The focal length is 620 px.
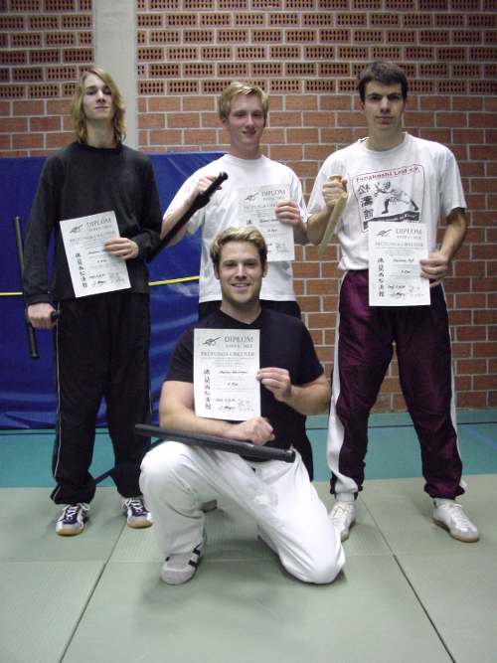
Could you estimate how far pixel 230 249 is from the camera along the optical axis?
2.27 m

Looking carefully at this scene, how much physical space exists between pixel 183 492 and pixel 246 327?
0.64 metres

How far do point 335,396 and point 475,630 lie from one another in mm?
1115

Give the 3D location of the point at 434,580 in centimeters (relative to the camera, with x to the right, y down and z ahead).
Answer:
(67, 89, 221)

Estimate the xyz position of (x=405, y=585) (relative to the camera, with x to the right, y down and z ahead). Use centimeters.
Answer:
(55, 90, 218)

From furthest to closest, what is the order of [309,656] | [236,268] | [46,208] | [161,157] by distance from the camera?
[161,157], [46,208], [236,268], [309,656]

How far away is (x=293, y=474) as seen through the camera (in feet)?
7.62

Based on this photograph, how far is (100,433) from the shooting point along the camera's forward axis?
4.49m

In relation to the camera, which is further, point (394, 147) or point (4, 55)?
point (4, 55)

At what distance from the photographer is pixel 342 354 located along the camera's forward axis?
273 cm

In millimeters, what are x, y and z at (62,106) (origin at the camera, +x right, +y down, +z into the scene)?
(-1456, -1755, 4824)

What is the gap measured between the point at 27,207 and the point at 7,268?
0.46 metres

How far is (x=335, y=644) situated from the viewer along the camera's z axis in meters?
1.82

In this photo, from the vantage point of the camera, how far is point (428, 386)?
261 cm

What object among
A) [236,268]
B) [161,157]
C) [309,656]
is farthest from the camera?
[161,157]

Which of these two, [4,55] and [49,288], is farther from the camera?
[4,55]

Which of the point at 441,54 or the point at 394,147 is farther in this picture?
the point at 441,54

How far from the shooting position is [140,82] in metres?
4.82

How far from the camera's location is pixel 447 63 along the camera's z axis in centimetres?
487

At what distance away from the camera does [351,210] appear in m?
2.67

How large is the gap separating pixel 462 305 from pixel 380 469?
1.98m

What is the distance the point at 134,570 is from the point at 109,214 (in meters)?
1.45

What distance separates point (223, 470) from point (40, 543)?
0.97m
